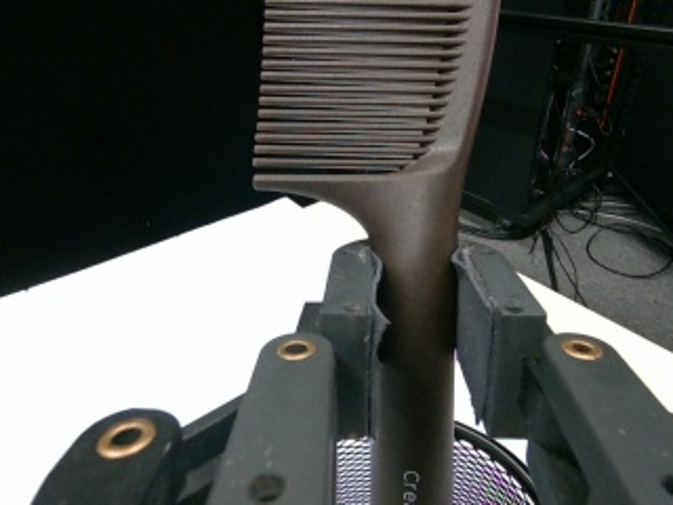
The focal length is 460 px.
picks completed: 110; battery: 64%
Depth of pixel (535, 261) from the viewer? Somewhere near 145 cm.
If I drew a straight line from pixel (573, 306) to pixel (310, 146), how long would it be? Roughly 33 cm in a straight line.
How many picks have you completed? I have completed 110 picks.
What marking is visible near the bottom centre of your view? Pale lettering starting with "Cre"
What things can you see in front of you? I see a brown comb, a mesh container with a black rim, a white table, and some cables on the floor behind.
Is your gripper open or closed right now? My gripper is closed around the handle of a comb.
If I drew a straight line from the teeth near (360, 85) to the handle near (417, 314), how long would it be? Just about 5 cm.
